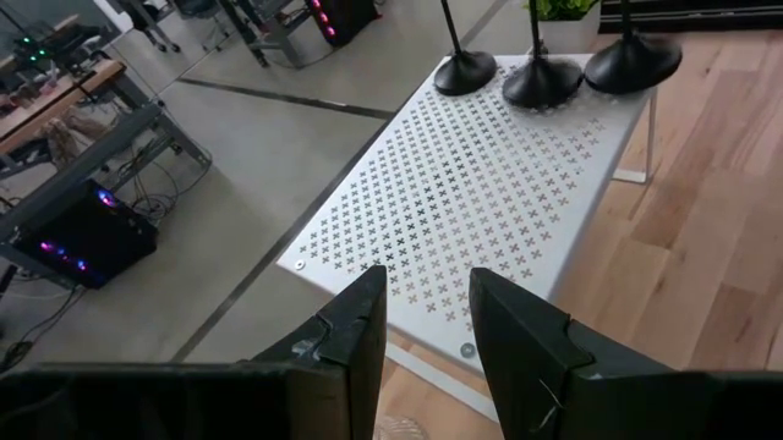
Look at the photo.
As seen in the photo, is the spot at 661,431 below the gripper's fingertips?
Yes.

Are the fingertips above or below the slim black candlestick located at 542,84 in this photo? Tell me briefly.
The fingertips appear below the slim black candlestick located at 542,84 in the photo.

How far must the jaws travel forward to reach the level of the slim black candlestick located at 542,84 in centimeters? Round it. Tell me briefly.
28 cm from the fingertips.

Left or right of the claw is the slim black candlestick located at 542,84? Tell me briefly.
The answer is right.

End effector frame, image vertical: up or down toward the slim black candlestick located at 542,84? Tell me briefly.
Go up.

